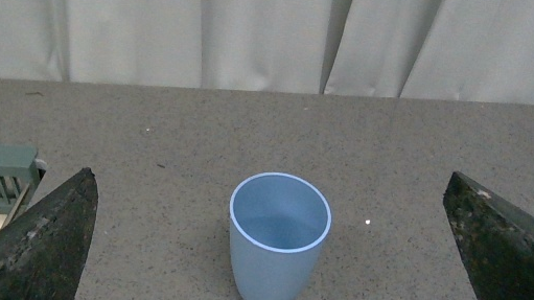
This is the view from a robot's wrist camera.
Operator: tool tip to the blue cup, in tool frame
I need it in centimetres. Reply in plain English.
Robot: Estimate: 3.6 cm right, 19.8 cm down and 19.7 cm forward.
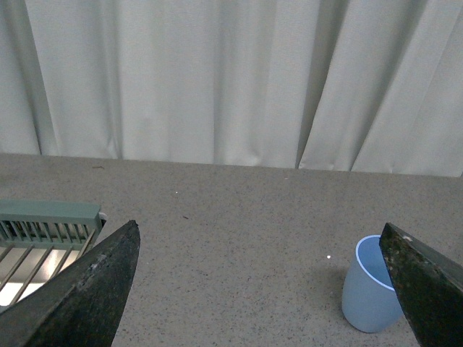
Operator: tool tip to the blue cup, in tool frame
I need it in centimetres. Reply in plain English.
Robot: Estimate: 13.5 cm right, 17.8 cm down and 13.0 cm forward.
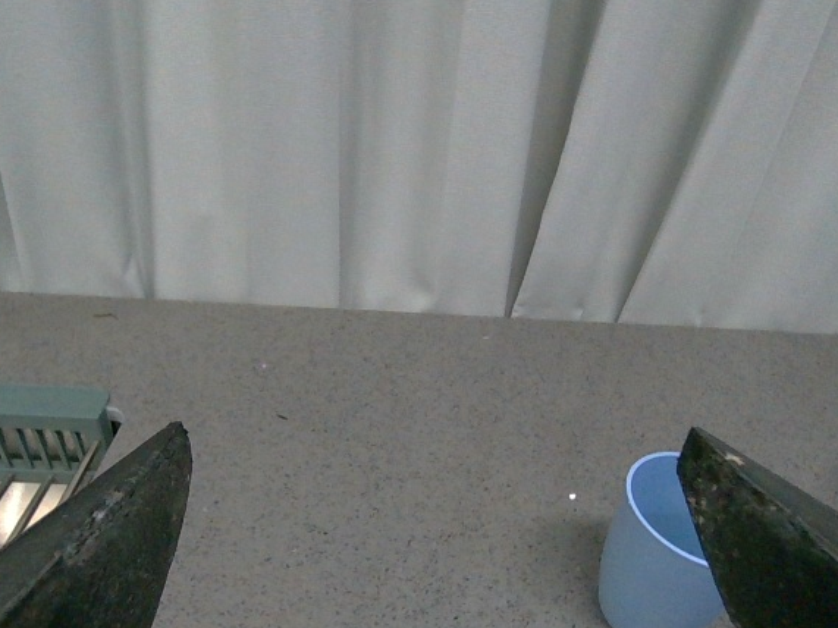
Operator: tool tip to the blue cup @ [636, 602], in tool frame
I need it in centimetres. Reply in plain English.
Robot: Estimate: 14.0 cm right, 22.9 cm down and 13.4 cm forward.
